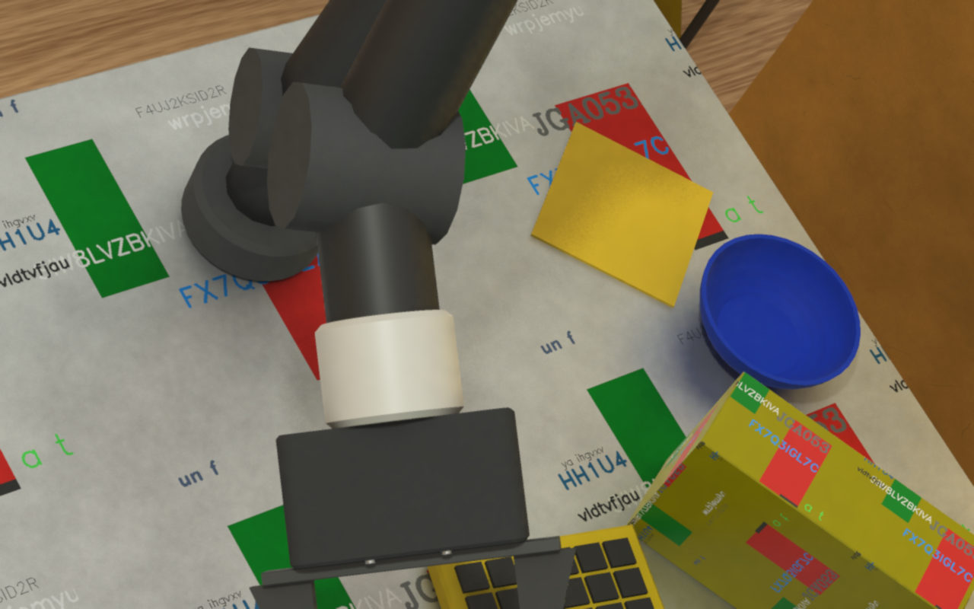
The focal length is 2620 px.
### Can you tell if the bowl at (x=778, y=312) is more than 2.2 m away from the camera?
no

### Pixel (x=715, y=597) further away than pixel (x=969, y=474)?
no

### What distance is there between the bowl at (x=778, y=312) and the tile at (x=622, y=215) in m? Number only.
0.12

### Please tell me the depth of the tile at (x=622, y=215) as seen from the camera. (in m) Number only.
1.65

### Who's farther from the camera here, pixel (x=725, y=416) or pixel (x=696, y=195)?
pixel (x=696, y=195)

### How far does pixel (x=746, y=512) lie from the point of view of this shot in m? Number only.
1.46

### Along the viewing direction, how far away is pixel (x=493, y=40) in m? Number only.
1.15

### Need depth of pixel (x=267, y=537) from the camera. (in m) Number only.
1.44

